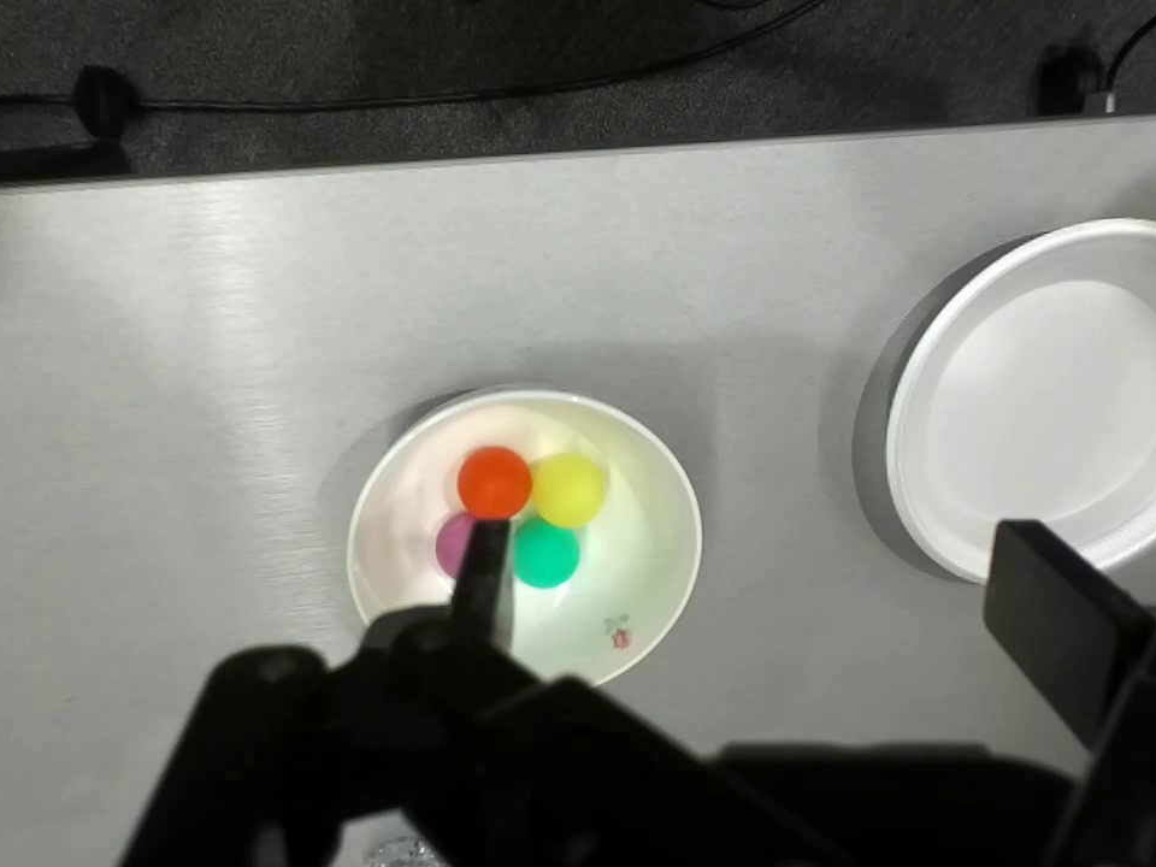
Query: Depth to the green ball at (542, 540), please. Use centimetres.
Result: Somewhere near 47.5 centimetres.
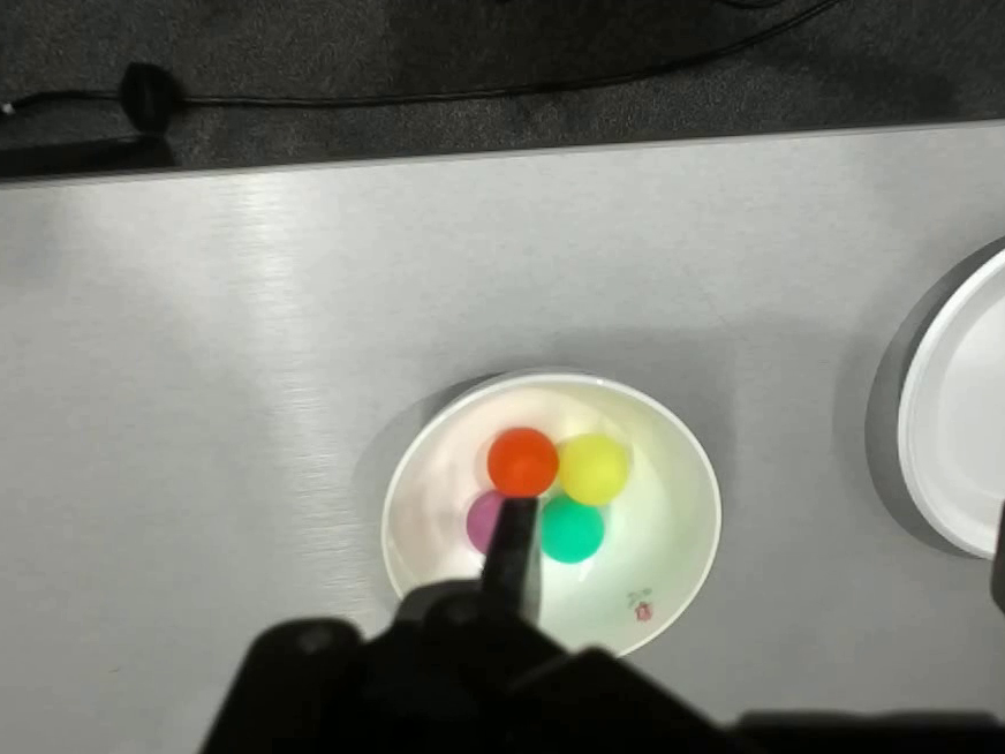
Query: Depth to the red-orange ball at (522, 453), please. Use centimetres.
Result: Somewhere near 45.5 centimetres.
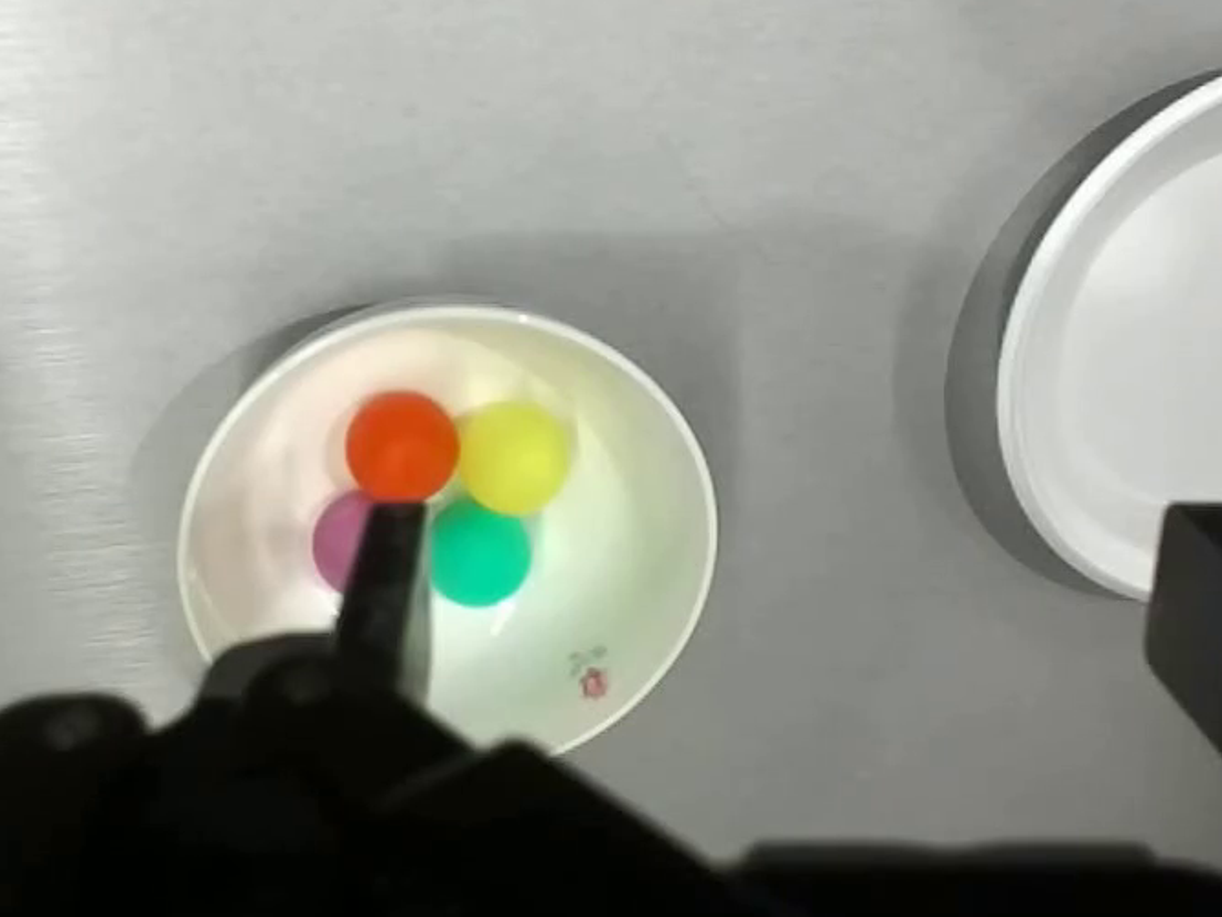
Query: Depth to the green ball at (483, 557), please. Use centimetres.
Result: Somewhere near 47.4 centimetres.
